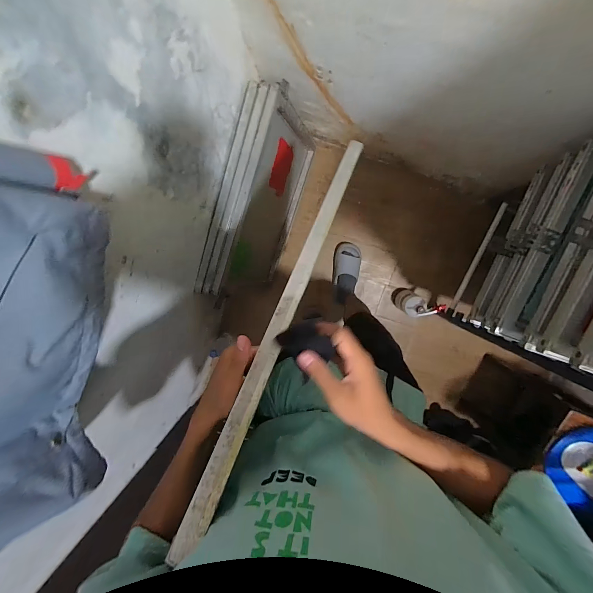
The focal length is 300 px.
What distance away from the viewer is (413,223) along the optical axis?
1.374 m

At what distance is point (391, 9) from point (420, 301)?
925 millimetres

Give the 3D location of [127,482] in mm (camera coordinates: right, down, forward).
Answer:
(-532, 587, 950)

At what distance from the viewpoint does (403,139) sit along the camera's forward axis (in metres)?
1.092

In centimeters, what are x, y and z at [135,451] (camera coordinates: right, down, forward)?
(-52.0, 50.1, 97.6)

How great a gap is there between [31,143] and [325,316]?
3.873 ft

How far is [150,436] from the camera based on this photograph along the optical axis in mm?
1033

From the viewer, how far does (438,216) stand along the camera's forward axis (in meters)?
1.360

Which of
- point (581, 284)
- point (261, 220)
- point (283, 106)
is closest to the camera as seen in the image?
point (581, 284)

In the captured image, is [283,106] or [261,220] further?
[261,220]

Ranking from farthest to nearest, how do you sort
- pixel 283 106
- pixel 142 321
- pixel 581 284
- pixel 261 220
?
pixel 261 220 → pixel 283 106 → pixel 142 321 → pixel 581 284

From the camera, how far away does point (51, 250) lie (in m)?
0.333

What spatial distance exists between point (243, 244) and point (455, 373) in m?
1.164

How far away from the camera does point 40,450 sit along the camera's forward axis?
0.384 meters

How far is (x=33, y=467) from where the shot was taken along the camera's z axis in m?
0.371

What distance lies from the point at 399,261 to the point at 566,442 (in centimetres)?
85.0

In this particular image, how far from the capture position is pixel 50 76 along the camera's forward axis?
35.9 centimetres

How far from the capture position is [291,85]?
1.027 m

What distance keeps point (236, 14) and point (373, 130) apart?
0.569 metres

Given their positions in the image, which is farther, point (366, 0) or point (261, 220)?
point (261, 220)

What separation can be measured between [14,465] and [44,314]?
18.6cm

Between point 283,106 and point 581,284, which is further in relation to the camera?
point 283,106

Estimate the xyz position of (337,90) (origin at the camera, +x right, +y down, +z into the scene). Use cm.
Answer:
(12.4, -61.9, 90.4)
